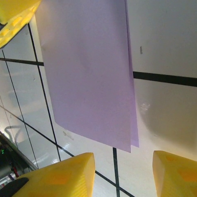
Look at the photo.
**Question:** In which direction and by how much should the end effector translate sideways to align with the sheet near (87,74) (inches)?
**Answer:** Measured sideways from the fingers, the position of the sheet near (87,74) is 1.0in to the left.

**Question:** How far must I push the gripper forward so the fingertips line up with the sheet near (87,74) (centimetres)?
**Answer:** The remaining forward travel before the fingers are even with the sheet near (87,74) is 4.6cm.

